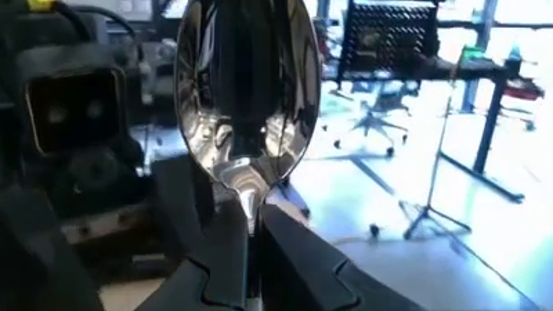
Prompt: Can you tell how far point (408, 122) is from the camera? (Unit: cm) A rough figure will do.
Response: Around 364 cm.

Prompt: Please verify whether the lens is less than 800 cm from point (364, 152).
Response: yes

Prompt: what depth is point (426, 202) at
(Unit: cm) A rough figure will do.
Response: It's 269 cm away.

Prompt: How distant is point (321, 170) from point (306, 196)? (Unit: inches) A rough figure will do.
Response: About 17 in, straight-line.

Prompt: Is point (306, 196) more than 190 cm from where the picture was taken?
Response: yes

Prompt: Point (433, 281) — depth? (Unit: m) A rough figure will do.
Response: That's 2.07 m.

